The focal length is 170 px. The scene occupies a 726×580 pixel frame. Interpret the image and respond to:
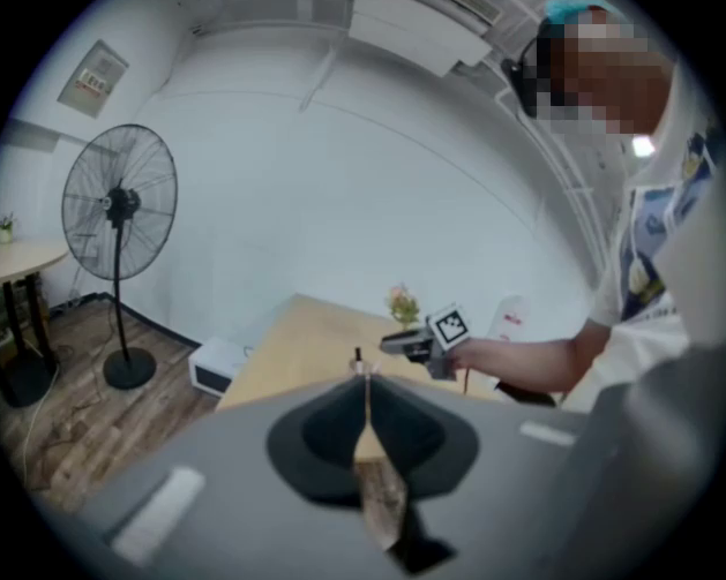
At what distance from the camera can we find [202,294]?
1.042 metres

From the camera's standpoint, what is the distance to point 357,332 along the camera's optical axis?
2.811ft

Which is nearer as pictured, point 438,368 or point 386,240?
point 438,368

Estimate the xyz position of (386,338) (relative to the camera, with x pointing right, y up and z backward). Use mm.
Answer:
(54, -115, -401)

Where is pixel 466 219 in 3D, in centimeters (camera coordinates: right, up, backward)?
(88.9, 60.6, -130.0)

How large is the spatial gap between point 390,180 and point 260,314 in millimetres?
1354

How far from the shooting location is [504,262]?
58.39 inches

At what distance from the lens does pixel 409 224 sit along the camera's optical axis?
121.8 centimetres

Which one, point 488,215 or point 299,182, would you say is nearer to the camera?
point 299,182

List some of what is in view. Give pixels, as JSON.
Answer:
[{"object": "standing fan", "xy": [115, 208]}]

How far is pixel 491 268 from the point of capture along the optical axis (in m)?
1.454

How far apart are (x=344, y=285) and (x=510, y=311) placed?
169.6 centimetres

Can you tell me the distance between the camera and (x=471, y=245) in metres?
1.357

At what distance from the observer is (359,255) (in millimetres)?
1200

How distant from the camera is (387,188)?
1.134 meters

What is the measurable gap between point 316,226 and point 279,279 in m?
0.442

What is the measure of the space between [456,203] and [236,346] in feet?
6.707

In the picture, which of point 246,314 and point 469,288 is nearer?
point 246,314
